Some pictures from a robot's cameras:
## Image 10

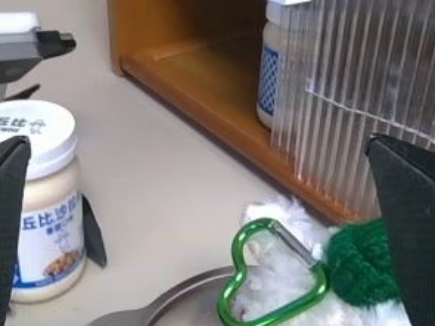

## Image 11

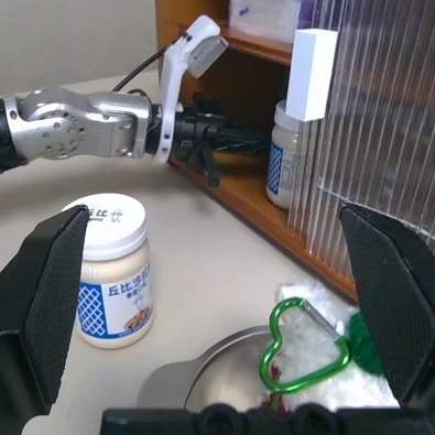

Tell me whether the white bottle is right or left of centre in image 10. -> left
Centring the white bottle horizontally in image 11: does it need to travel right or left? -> right
